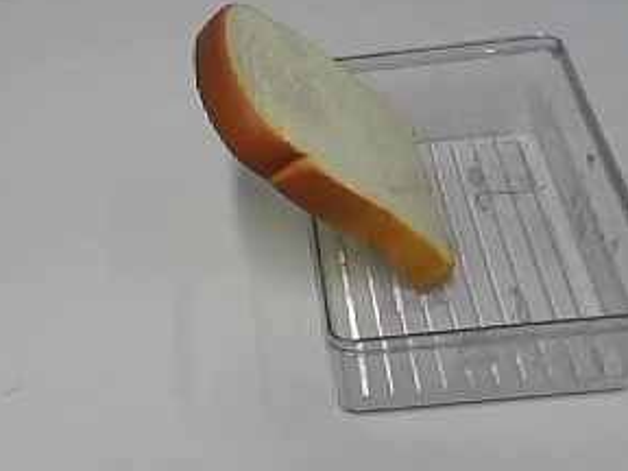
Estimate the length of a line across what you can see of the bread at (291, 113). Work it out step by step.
True size ≈ 13.9 cm
Endpoints: (197, 43), (448, 231)
Size in the image = √((448 − 197)² + (231 − 43)²) = 314 px
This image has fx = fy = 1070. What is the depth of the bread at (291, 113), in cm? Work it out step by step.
Depth = focal length × true size ÷ size in the image = 1070 × 13.9 ÷ 314 = 47.4 cm
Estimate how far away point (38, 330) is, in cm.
49.4
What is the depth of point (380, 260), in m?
0.50
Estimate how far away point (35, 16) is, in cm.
66.5
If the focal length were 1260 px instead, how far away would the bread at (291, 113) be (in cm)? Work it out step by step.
Depth = focal length × true size ÷ size in the image = 1260 × 13.9 ÷ 314 = 55.8 cm
